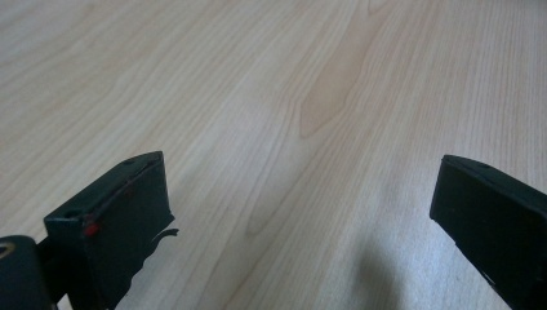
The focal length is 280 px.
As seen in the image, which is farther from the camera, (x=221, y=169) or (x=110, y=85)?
(x=110, y=85)

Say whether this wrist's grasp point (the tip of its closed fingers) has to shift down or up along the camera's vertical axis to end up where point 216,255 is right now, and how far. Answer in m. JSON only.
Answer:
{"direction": "down", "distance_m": 0.035}

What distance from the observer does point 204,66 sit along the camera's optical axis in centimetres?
18.8

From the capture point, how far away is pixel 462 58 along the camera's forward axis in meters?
0.180

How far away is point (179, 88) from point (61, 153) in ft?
0.247

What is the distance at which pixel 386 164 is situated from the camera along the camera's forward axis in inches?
5.50

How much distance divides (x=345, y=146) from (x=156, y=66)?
137mm

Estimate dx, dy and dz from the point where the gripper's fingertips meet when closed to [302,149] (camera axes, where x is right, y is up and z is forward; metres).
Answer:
(0.006, 0.011, 0.034)

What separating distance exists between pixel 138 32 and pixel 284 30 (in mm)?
113

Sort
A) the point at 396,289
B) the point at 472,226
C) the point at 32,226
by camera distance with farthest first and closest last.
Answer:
the point at 32,226
the point at 396,289
the point at 472,226

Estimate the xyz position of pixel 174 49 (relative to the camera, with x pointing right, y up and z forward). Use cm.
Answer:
(-7.1, 7.6, 20.0)

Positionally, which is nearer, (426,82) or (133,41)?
(426,82)

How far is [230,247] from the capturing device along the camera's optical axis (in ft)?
0.397

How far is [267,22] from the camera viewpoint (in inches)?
8.39

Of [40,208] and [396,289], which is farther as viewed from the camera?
[40,208]

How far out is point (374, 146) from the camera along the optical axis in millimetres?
146

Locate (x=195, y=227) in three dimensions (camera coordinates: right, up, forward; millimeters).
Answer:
(-35, -33, 127)

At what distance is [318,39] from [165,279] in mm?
175

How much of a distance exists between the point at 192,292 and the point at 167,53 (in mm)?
160

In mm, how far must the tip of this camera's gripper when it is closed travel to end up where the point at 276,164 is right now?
31

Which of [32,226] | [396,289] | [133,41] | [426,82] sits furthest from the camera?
[133,41]

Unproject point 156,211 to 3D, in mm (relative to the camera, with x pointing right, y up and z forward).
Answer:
(-33, -16, 80)

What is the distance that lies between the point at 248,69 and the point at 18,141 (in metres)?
0.142

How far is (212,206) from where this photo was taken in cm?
13.2

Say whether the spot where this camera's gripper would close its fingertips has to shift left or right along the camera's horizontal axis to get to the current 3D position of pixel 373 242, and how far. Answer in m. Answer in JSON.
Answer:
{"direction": "right", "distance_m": 0.033}

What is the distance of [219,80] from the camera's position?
18.0 centimetres

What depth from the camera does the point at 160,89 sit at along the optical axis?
178mm
